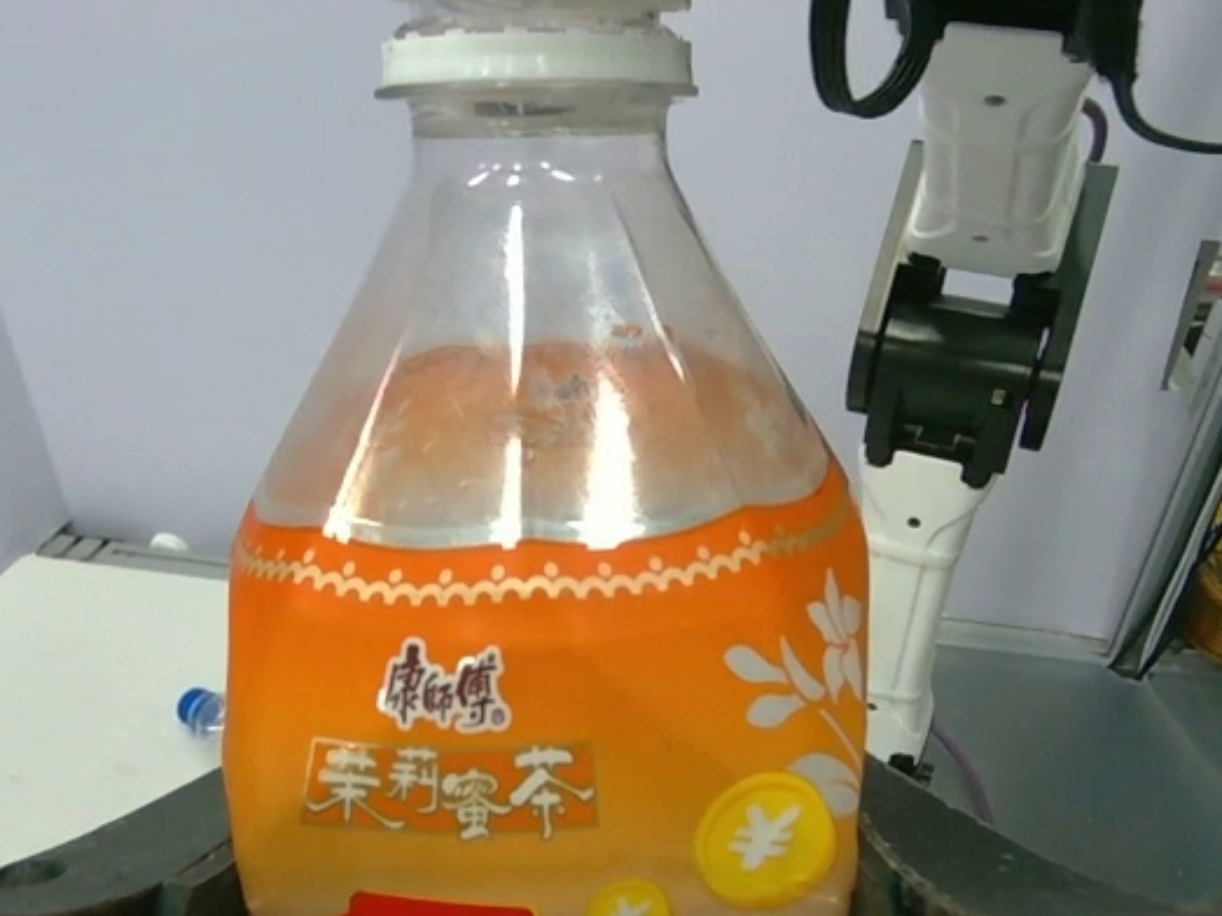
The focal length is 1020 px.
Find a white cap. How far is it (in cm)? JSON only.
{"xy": [503, 57], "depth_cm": 8.4}
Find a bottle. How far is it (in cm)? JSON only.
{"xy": [545, 734], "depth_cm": 7.8}
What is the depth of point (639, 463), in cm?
8.3
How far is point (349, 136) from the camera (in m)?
0.78
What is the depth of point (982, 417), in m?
0.46
